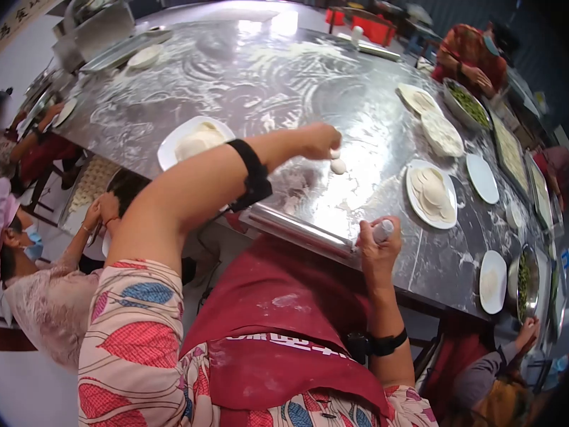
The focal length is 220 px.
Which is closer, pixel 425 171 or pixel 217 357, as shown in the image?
pixel 217 357

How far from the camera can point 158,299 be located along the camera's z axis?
0.456 feet

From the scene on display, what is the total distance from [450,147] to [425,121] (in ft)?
0.36

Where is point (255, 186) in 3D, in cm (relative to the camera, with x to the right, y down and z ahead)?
(-3.8, -3.5, 28.1)

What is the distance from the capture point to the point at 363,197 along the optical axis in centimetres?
45.9

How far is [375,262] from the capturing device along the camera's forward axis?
319 millimetres

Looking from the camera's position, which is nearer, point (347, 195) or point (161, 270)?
point (161, 270)

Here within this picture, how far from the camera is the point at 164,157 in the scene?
434 millimetres

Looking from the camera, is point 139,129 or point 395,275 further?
point 139,129

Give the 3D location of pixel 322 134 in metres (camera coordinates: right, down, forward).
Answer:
(0.062, -0.125, 0.328)

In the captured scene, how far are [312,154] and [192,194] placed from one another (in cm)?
20.8

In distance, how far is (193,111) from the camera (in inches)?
20.39

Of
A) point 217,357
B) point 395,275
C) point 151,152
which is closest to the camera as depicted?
point 217,357

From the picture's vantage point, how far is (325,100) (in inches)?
21.84

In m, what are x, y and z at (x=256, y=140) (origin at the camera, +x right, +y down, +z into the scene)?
(-0.034, -0.092, 0.263)

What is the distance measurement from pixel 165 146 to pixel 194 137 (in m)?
0.08

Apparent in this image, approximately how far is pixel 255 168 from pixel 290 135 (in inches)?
2.82

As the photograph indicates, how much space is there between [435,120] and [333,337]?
67.7 cm

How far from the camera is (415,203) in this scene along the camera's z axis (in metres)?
0.45

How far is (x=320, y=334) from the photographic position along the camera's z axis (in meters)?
0.32

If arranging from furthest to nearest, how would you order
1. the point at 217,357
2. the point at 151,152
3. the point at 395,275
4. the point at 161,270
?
the point at 151,152, the point at 395,275, the point at 217,357, the point at 161,270

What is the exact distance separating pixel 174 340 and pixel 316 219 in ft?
1.13

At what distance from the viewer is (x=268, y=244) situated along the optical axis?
0.47m
